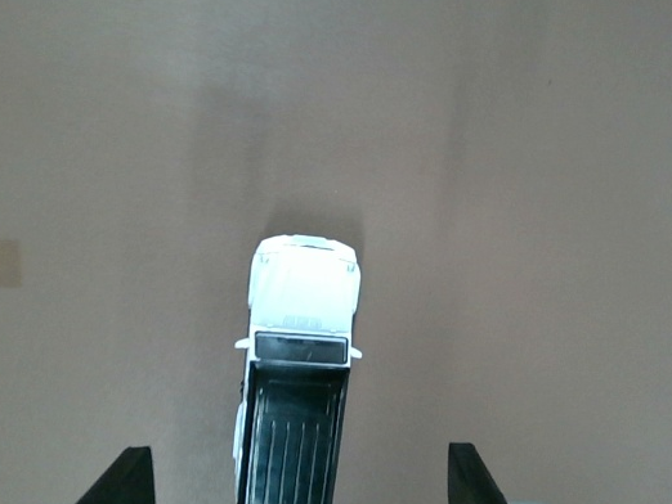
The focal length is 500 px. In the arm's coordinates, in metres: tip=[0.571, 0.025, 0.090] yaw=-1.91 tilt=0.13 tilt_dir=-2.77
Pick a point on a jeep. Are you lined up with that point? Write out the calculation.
Jeep: at (295, 378)
Going straight down, the gripper lands at: (300, 386)
Offset right in the picture ≈ -0.002 m
Offset up in the picture ≈ 0.005 m
Picture right, in the arm's axes = (cos(yaw), sin(yaw)) = (cos(-1.91), sin(-1.91)) = (-0.333, -0.943)
Picture up, in the arm's axes = (-sin(yaw), cos(yaw)) = (0.943, -0.333)
Move = offset right × picture right + offset up × picture up = -0.002 × (-0.333, -0.943) + 0.005 × (0.943, -0.333) = (0.005, 0.000) m
Goal = tip + move = (0.571, 0.025) + (0.005, 0.000) = (0.576, 0.025) m
Distance to move = √(0.005² + 0.000²) = 0.005 m
Lined up (within 0.02 m)? 0.005 < 0.02, so yes
